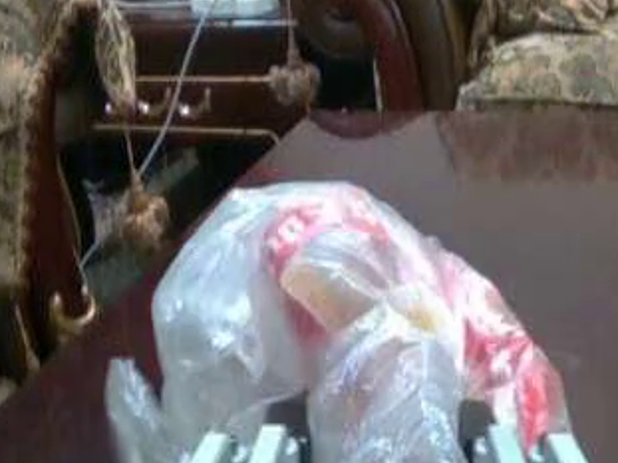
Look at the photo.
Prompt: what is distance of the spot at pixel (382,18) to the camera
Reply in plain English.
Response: The distance between the lens and the spot at pixel (382,18) is 111.9 cm.

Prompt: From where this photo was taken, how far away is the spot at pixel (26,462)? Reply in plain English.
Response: The spot at pixel (26,462) lies at roughly 31.6 cm from the camera.

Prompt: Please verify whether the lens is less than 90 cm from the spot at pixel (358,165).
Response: Yep.

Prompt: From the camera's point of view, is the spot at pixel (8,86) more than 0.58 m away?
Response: Yep.

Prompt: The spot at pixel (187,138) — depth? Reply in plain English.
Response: Relative to the camera, the spot at pixel (187,138) sits at a depth of 144.2 cm.

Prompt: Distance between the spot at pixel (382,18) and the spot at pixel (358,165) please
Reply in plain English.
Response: Measured point to point, the spot at pixel (382,18) and the spot at pixel (358,165) are 59.0 cm apart.

